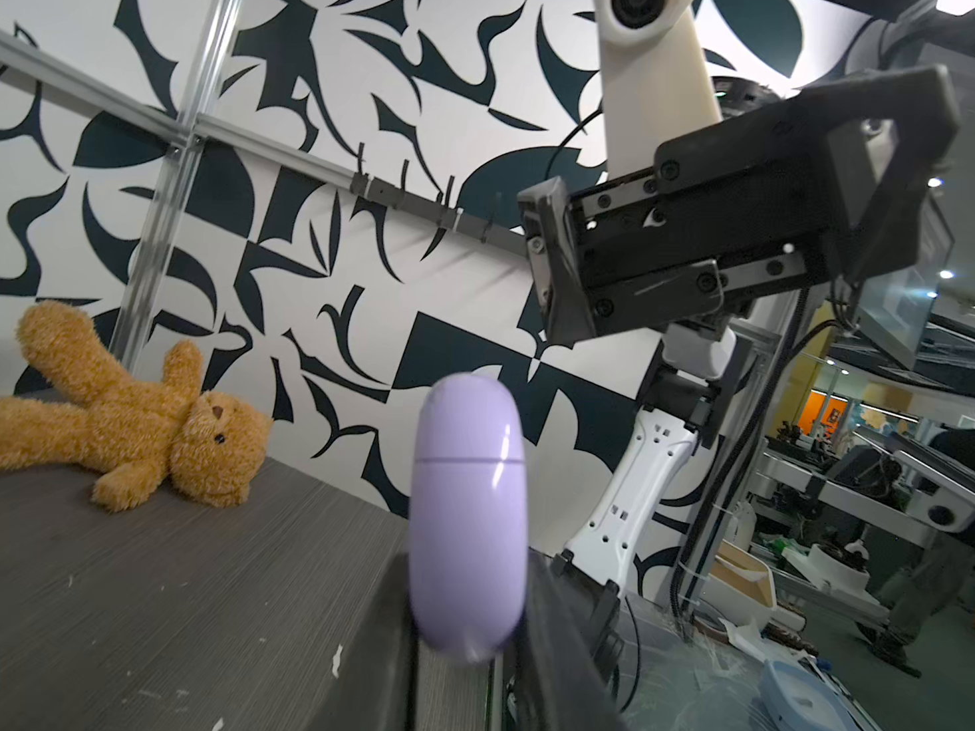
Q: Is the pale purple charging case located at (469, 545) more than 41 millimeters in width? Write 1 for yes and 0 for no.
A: 0
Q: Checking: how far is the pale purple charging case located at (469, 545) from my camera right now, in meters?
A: 0.068
